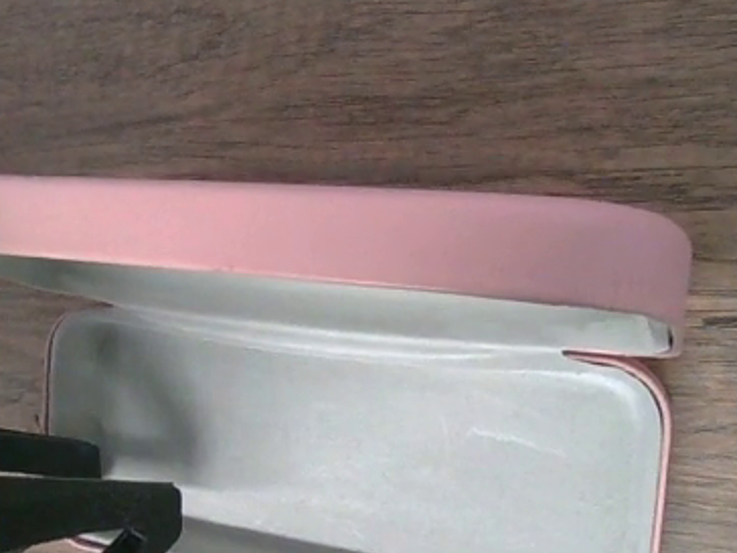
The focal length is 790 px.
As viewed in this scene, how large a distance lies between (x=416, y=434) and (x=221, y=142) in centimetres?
9.3

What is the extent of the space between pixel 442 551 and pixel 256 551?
51 millimetres

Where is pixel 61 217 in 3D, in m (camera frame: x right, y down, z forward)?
(-0.054, -0.010, 0.137)

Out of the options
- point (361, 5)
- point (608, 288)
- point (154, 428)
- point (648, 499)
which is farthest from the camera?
point (154, 428)

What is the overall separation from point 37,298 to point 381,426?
11.7 centimetres

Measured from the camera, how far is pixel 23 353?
0.241 m

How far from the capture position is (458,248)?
0.114 metres

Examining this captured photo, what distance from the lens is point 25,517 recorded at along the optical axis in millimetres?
149

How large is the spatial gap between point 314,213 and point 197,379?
4.29 inches

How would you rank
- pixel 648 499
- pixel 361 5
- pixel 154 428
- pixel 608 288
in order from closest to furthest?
pixel 608 288 → pixel 648 499 → pixel 361 5 → pixel 154 428

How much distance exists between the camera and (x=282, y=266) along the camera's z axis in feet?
0.398

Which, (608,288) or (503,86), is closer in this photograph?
(608,288)

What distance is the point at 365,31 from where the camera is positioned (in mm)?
200

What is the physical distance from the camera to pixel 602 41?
7.10 inches

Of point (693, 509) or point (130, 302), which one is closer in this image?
point (693, 509)

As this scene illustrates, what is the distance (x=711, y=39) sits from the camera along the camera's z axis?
0.566 ft

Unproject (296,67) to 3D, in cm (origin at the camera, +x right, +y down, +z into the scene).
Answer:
(-1.9, -5.3, 20.7)

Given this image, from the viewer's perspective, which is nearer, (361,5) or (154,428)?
(361,5)

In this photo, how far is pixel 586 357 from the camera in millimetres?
177

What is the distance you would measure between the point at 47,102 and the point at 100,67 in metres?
0.021

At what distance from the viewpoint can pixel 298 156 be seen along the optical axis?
20.7 centimetres

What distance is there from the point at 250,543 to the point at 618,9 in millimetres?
160

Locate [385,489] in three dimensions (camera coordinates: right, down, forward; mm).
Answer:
(4, 54, 197)
